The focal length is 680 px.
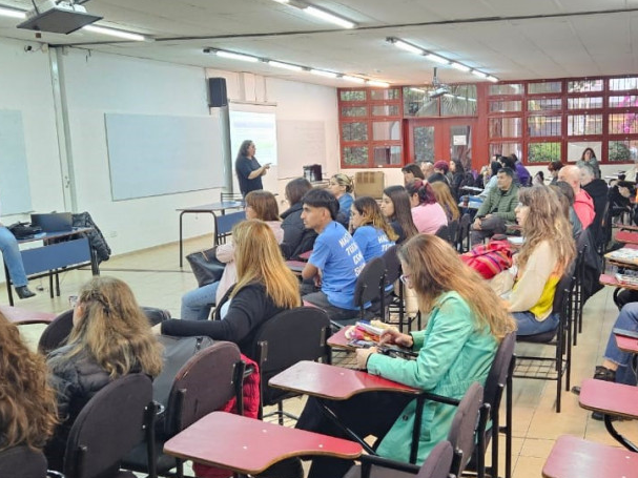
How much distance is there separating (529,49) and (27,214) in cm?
721

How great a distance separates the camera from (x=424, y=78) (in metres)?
14.0

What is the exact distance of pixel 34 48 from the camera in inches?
351

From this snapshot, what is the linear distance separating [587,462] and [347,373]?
1.05m

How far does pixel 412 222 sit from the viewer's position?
592 cm

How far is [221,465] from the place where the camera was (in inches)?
78.0

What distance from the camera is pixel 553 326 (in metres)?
3.91

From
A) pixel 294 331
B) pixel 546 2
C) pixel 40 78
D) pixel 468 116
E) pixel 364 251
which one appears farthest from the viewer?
pixel 468 116

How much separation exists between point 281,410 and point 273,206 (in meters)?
2.17

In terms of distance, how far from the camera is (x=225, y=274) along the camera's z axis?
4379 mm

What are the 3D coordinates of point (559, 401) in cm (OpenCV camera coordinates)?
(143, 97, 387)

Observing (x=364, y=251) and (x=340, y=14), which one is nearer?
(x=364, y=251)

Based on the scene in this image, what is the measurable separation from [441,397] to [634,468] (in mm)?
754

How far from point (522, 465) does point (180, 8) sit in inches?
217

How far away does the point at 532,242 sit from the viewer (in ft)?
13.2

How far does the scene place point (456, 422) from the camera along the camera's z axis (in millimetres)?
1793

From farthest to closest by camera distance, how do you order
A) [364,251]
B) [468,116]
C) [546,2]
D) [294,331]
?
[468,116]
[546,2]
[364,251]
[294,331]

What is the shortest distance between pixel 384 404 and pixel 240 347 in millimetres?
885

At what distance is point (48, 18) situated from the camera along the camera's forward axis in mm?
5007

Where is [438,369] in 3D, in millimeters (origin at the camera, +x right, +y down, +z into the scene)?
(439, 477, 2428)

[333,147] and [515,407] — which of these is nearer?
[515,407]

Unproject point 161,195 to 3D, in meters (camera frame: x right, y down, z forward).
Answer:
(-2.42, -0.67, 11.03)

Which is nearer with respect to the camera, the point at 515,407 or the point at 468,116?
the point at 515,407
